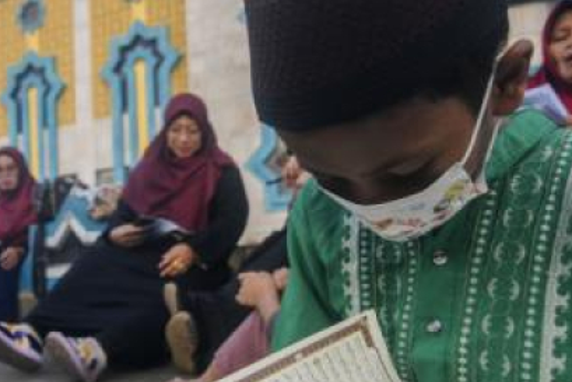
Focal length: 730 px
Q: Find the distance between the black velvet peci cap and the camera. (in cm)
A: 44.5 centimetres
